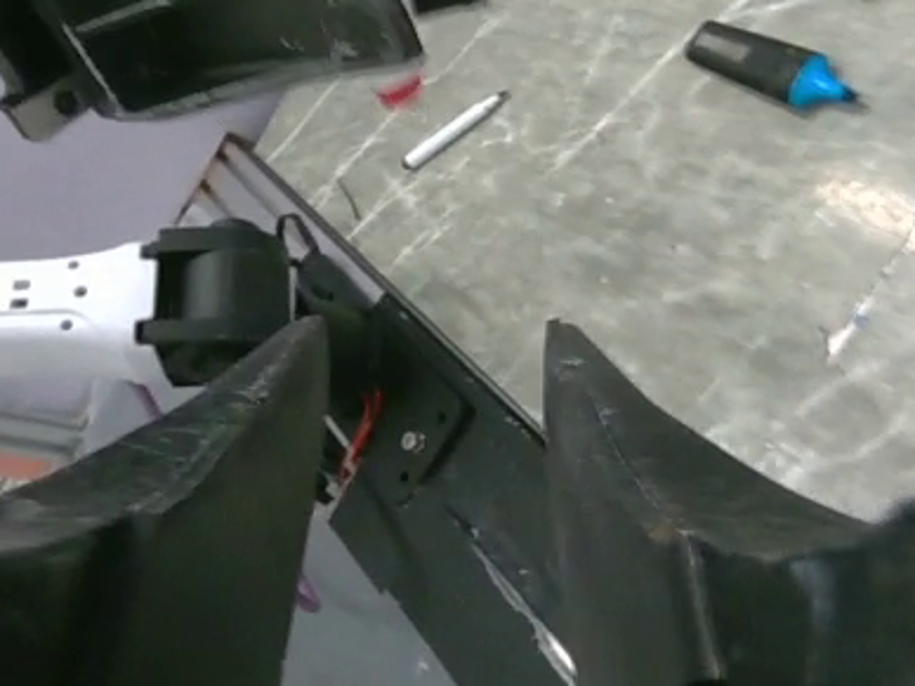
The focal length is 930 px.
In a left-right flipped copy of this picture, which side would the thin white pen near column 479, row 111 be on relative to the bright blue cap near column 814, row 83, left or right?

right

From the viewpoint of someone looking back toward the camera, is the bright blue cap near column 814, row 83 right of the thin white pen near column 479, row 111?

no

